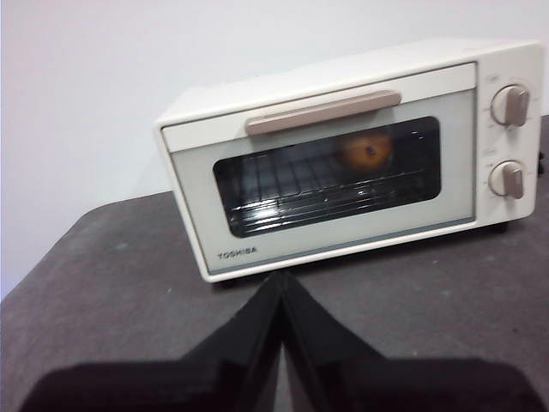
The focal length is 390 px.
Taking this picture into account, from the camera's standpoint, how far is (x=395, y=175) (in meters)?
0.393

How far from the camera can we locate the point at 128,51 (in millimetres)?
702

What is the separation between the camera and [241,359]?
0.078 meters

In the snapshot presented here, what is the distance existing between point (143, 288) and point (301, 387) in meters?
0.436

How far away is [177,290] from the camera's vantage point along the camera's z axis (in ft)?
1.539

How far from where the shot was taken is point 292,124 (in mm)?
339

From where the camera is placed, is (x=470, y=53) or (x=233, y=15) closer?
(x=470, y=53)

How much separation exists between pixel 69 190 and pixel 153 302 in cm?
46.1

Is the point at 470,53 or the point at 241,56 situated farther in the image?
the point at 241,56

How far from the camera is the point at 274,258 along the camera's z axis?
41.8 centimetres

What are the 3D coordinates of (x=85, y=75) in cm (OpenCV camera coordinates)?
(-35.5, -23.9, 71.1)

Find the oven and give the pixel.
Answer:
(343, 164)

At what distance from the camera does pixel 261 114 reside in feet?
1.150

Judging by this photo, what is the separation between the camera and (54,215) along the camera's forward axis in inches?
31.91

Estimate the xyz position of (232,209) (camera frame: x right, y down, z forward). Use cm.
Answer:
(-4.9, 0.3, 39.2)

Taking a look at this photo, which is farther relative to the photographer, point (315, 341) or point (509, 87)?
point (509, 87)

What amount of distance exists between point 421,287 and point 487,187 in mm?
124

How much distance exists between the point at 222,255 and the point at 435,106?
25.6cm
